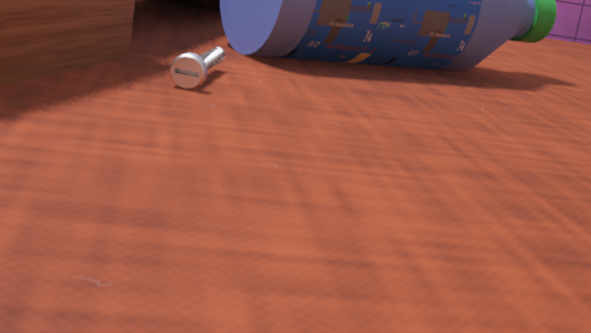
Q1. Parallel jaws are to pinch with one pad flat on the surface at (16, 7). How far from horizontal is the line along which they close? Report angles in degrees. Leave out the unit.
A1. 0

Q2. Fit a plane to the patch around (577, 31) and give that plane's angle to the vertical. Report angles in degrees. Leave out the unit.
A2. 0

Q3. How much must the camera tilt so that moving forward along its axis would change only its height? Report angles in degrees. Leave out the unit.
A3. 73

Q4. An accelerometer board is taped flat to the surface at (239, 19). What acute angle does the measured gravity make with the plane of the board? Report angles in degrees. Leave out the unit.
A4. 0

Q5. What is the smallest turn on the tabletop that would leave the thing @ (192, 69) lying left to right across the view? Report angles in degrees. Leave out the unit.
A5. 83

